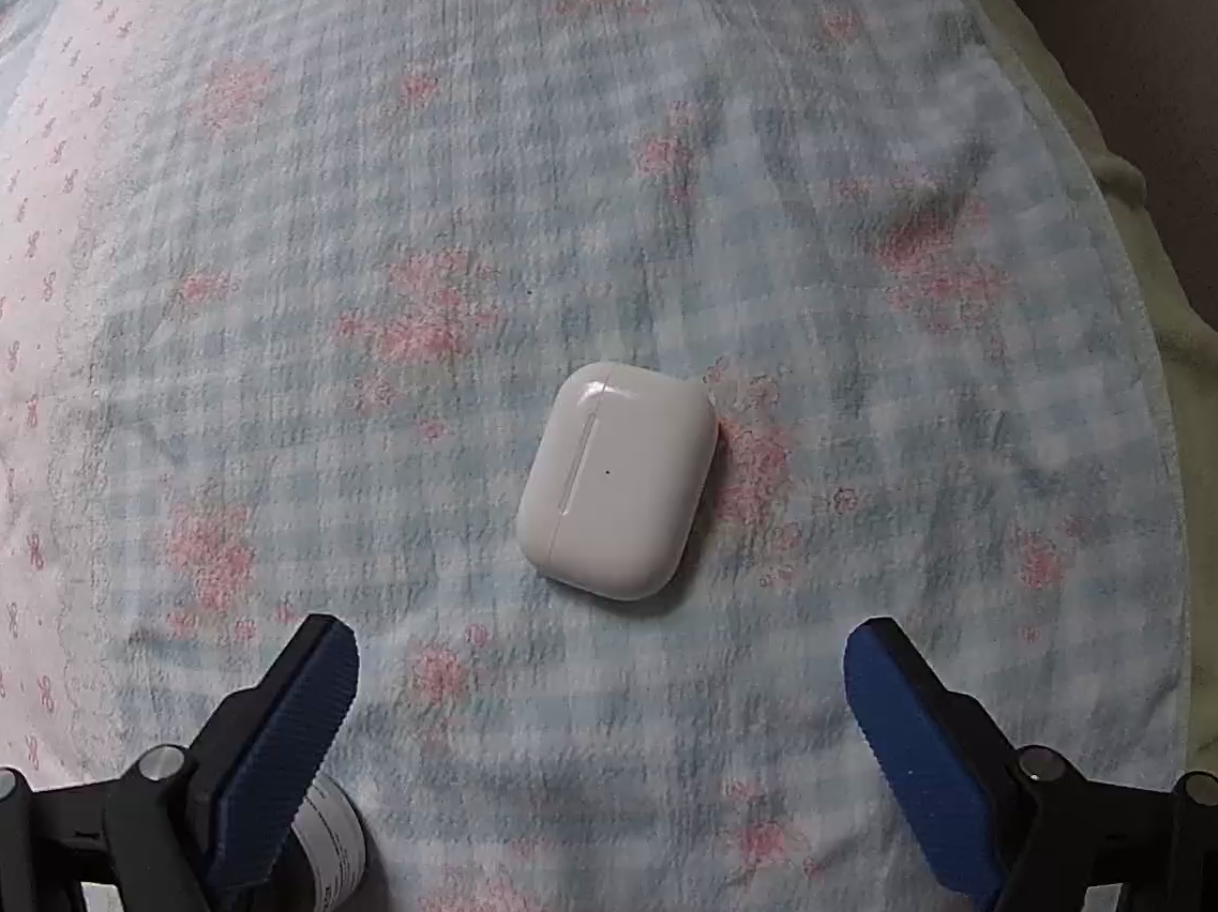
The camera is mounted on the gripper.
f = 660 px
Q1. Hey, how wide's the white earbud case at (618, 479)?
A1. About 4.4 centimeters.

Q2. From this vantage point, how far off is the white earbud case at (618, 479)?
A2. Roughly 16.3 centimeters.

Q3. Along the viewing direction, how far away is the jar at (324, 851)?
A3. It's 14.5 centimeters away.

